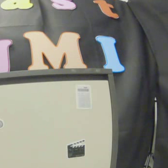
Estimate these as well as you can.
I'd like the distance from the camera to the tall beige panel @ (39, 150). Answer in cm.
25.2 cm.
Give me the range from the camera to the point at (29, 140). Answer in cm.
25.1 cm.
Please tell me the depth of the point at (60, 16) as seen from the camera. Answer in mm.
982 mm.
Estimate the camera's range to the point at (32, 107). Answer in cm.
26.8 cm.
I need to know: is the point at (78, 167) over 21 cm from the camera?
Yes.
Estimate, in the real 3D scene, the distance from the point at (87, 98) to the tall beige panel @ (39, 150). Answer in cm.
14.2 cm.
